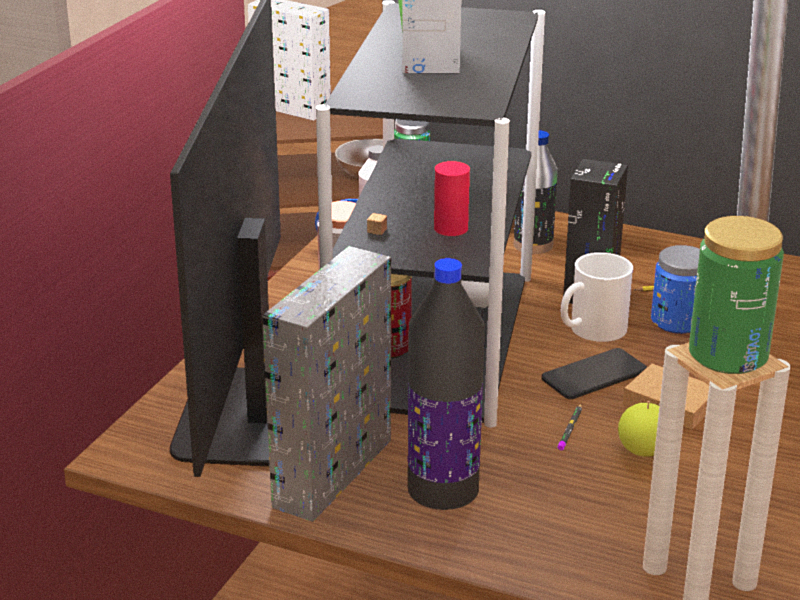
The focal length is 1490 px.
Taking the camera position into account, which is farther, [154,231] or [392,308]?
[154,231]

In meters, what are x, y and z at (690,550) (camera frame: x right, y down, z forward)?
(0.314, 0.271, 1.616)

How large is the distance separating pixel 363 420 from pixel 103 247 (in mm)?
696

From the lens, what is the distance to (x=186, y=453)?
1887 millimetres

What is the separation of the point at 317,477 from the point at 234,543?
4.284 feet

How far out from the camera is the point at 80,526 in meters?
2.45

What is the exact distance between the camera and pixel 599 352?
2126 mm

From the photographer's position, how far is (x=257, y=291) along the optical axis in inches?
72.88

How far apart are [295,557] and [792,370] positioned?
133.3 centimetres

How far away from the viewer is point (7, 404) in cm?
219.0

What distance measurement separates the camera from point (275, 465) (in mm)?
1770

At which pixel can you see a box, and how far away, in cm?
(594, 213), 216.6 cm

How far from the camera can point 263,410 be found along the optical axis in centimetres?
193.7

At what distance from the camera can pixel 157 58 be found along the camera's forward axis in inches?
93.76

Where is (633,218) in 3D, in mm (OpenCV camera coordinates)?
(394, -138, 2525)

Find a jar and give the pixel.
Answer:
(736, 294)

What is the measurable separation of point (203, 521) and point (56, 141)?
26.21 inches

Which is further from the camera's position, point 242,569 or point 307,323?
point 242,569
